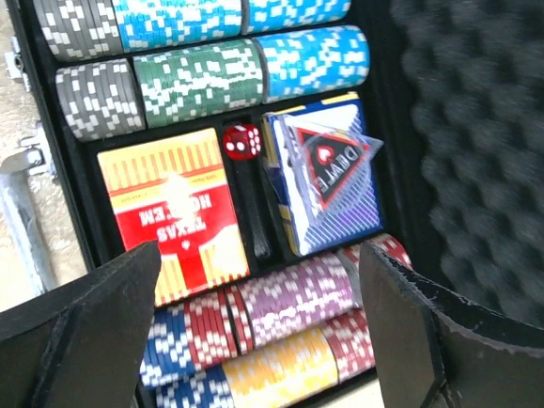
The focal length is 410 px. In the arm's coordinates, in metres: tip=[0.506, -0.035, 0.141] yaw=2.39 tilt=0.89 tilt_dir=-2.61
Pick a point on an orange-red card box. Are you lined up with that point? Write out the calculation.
Orange-red card box: at (172, 207)
Spot straight below the gripper: (211, 226)
Error right in the picture ≈ -0.023 m
Error up in the picture ≈ 0.011 m
Picture right, in the arm's axes = (cos(yaw), sin(yaw)) = (cos(2.39), sin(2.39)) = (-0.731, 0.683)
Picture up, in the arm's axes = (-sin(yaw), cos(yaw)) = (-0.683, -0.731)
Move = error right * picture right + error up * picture up = -0.023 * (-0.731, 0.683) + 0.011 * (-0.683, -0.731) = (0.009, -0.024) m
Target = tip + move = (0.506, -0.035) + (0.009, -0.024) = (0.515, -0.059) m
Length of the move = sqrt(0.009^2 + (-0.024)^2) = 0.026 m
Lined up (within 0.02 m)? 0.026 >= 0.02, so no
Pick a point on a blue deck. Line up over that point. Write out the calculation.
Blue deck: at (353, 217)
Spot straight below the gripper: (211, 226)
Error right in the picture ≈ 0.094 m
Error up in the picture ≈ 0.003 m
Picture right, in the arm's axes = (cos(yaw), sin(yaw)) = (cos(2.39), sin(2.39)) = (-0.731, 0.683)
Picture up, in the arm's axes = (-sin(yaw), cos(yaw)) = (-0.683, -0.731)
Move = error right * picture right + error up * picture up = 0.094 * (-0.731, 0.683) + 0.003 * (-0.683, -0.731) = (-0.071, 0.062) m
Target = tip + move = (0.506, -0.035) + (-0.071, 0.062) = (0.435, 0.027) m
Length of the move = sqrt((-0.071)^2 + 0.062^2) = 0.094 m
Lined up to begin with (within 0.02 m)? 0.094 >= 0.02, so no
